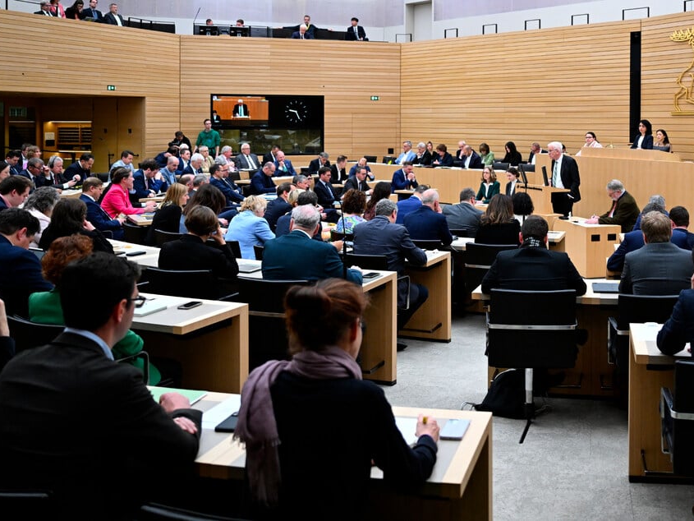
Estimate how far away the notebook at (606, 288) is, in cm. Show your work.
Edge pixels: (591, 287), (618, 287)
Physical size across the view: about 18.7 cm
Size in pixels = 618 - 591 = 27 px
Focal length: about 840 px
Distance = focal length * physical size / size in pixels = 840 * 18.7 / 27 = 581.8 cm
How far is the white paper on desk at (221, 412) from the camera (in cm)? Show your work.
Edge pixels: (201, 426), (240, 398)
Physical size across the view: about 17.8 cm
Size in pixels = sqrt((240 - 201)^2 + (426 - 398)^2) = 48 px
Distance = focal length * physical size / size in pixels = 840 * 17.8 / 48 = 311.5 cm
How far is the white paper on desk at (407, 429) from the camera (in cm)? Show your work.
Edge pixels: (410, 417), (410, 446)
Physical size across the view: about 10.1 cm
Size in pixels = 446 - 417 = 29 px
Distance = focal length * physical size / size in pixels = 840 * 10.1 / 29 = 292.6 cm
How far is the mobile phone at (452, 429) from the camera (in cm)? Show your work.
Edge pixels: (440, 426), (469, 426)
Physical size across the view: about 9.7 cm
Size in pixels = 469 - 440 = 29 px
Distance = focal length * physical size / size in pixels = 840 * 9.7 / 29 = 281.0 cm
